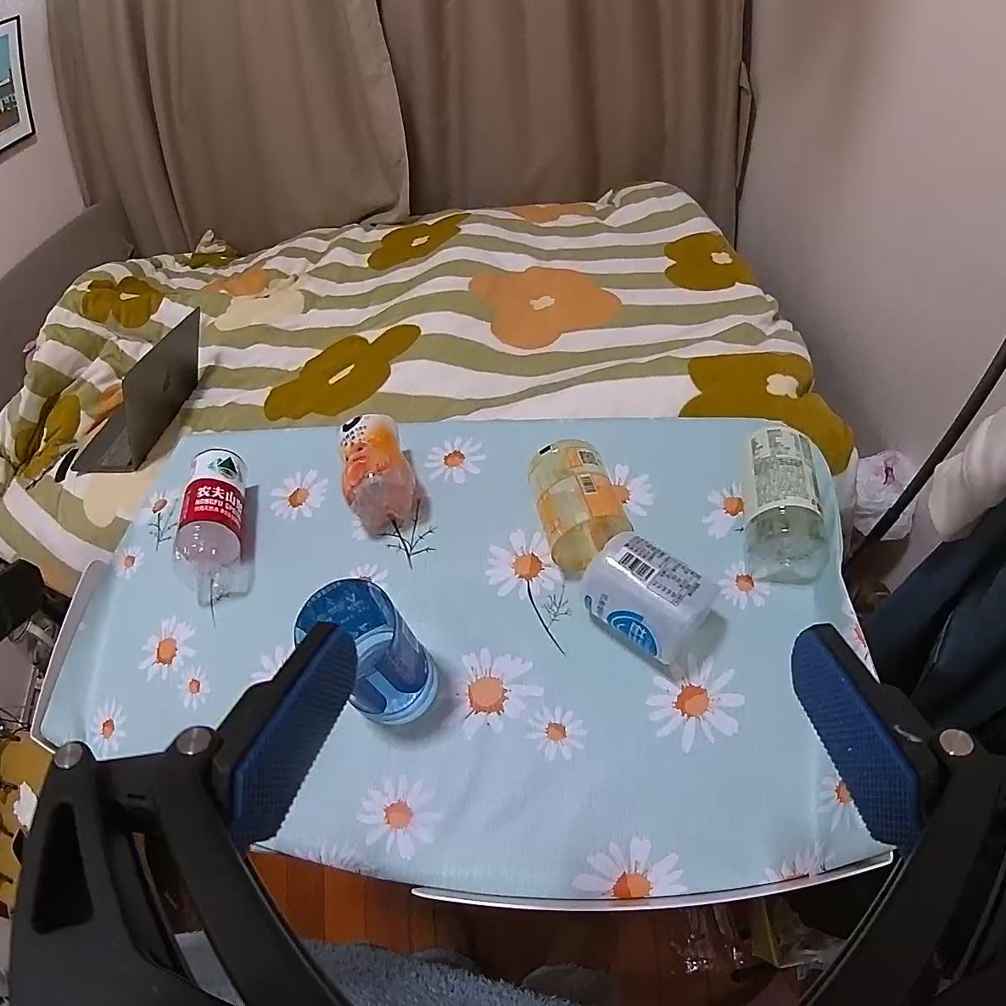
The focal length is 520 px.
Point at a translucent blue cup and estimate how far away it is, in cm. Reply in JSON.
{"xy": [370, 651], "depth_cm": 25.9}
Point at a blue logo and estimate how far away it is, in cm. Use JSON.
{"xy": [634, 633], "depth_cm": 31.1}
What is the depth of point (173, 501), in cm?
43.5
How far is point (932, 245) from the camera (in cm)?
60.2
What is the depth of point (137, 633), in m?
0.334
